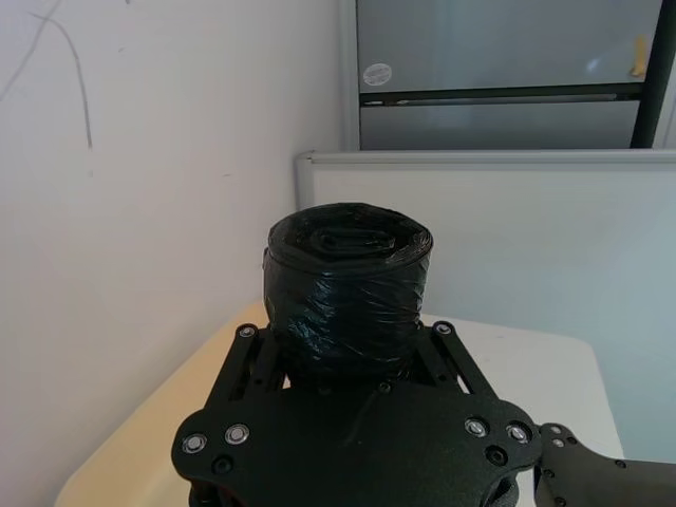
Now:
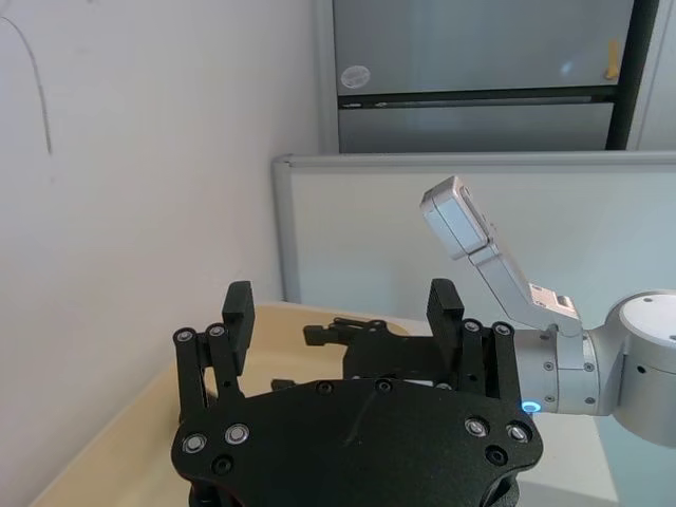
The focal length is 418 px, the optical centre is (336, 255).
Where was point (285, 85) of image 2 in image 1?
[308, 82]
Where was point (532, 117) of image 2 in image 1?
[556, 115]
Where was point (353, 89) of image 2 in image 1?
[375, 86]
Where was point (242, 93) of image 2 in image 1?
[267, 91]
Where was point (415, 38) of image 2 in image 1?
[438, 36]
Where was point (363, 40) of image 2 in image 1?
[386, 38]
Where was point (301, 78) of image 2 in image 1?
[324, 76]
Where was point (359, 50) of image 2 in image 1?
[381, 48]
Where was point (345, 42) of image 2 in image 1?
[368, 40]
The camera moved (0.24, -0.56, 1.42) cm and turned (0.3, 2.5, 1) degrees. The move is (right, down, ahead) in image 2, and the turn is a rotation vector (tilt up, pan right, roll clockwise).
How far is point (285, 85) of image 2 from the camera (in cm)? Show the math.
Same point in image 1: (308, 82)
Lens distortion: small
With the camera's turn undone = (308, 82) rotated by (-0.3, -2.5, -1) degrees = (287, 85)
Disparity in x = 287 − 285 = 2 px, too small to triangulate
Estimated depth ≈ 79.2 cm
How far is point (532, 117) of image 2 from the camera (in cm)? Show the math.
Same point in image 1: (556, 115)
Lens distortion: small
With the camera's turn undone = (556, 115) rotated by (-0.3, -2.5, -1) degrees = (530, 117)
Disparity in x = 530 − 532 = -2 px, too small to triangulate
Estimated depth ≈ 108.4 cm
